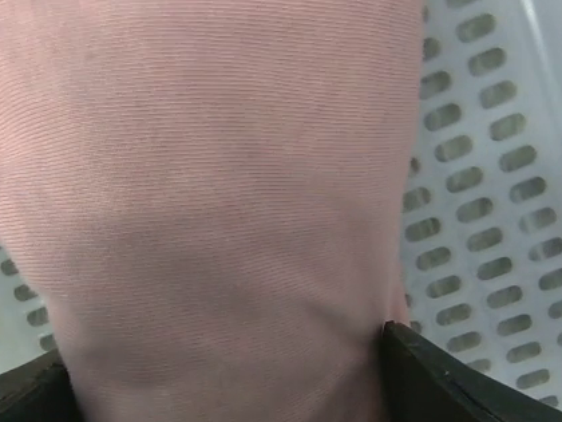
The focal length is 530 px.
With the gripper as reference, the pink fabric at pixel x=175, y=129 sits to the left.
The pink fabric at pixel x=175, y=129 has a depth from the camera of 9.6 cm.
